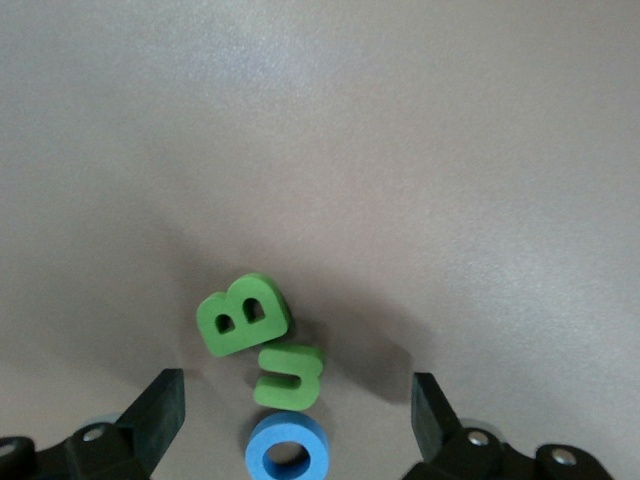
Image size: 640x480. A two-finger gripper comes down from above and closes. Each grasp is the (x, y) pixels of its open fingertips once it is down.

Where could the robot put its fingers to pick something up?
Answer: [[172, 386], [352, 285]]

